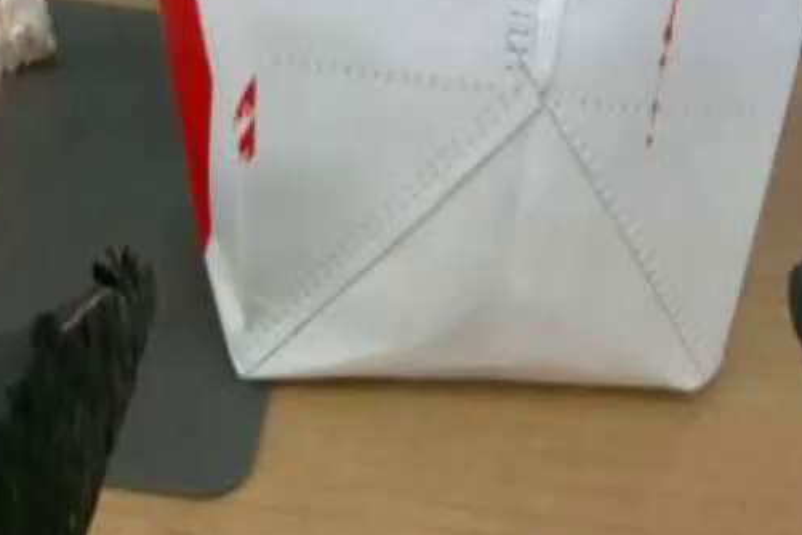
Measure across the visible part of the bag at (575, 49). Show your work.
Physical size ≈ 23.4 cm
Edges: (170, 49), (799, 49)
Size in the image = 799 - 170 = 629 px
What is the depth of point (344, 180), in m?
0.278
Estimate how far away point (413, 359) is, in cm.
30.0
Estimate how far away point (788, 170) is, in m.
0.498
